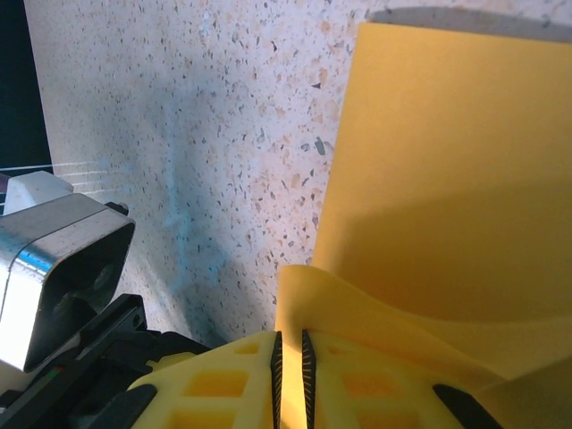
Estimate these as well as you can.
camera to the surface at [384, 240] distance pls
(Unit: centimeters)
Somewhere near 8.1 cm.

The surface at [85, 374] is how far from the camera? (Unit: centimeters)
About 12.9 cm from the camera.

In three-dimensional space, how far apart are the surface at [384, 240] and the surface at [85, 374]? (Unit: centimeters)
The distance is about 12.1 cm.

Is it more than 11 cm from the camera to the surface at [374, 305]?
nope

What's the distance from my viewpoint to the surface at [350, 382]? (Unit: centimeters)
Roughly 6.7 cm from the viewpoint.

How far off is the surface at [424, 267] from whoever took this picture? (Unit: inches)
2.9 in.

